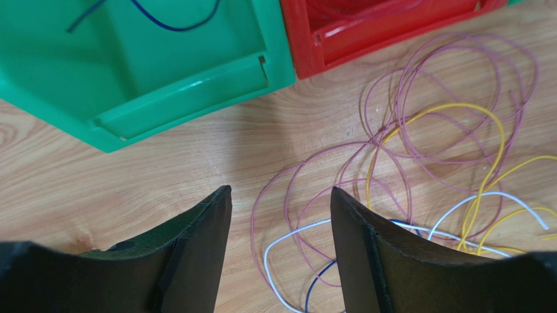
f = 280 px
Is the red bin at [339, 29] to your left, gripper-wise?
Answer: no
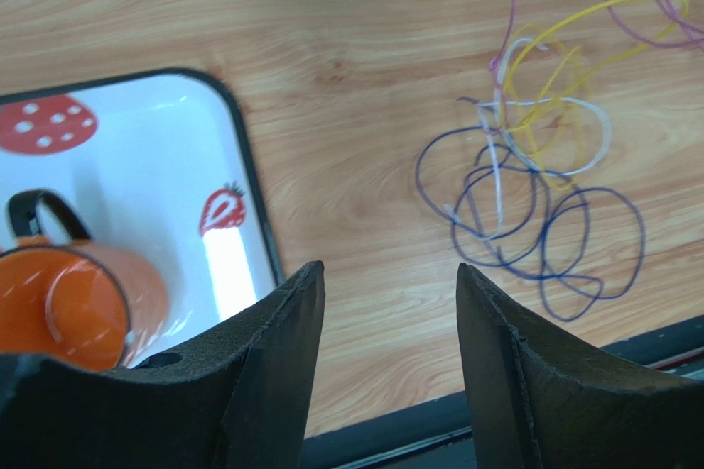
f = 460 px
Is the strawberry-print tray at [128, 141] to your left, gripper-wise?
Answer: yes
